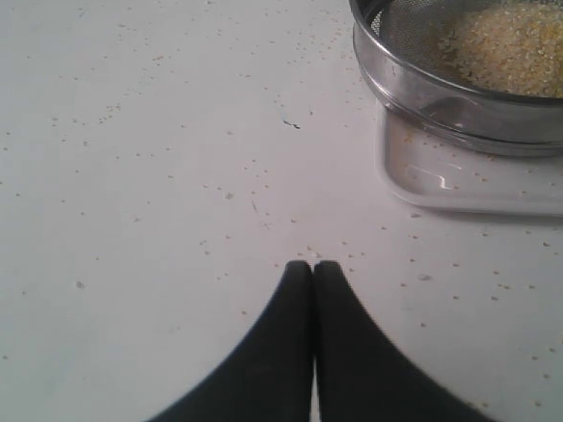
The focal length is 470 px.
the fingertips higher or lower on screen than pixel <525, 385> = Higher.
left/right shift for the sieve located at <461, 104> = 8 cm to the right.
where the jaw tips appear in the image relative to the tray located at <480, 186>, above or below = Below.
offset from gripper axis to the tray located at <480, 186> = 10 cm to the right, then 3 cm down.
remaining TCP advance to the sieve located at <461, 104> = 15 cm.
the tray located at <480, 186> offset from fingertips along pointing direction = 15 cm.
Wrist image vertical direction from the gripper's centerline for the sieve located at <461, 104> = Up.
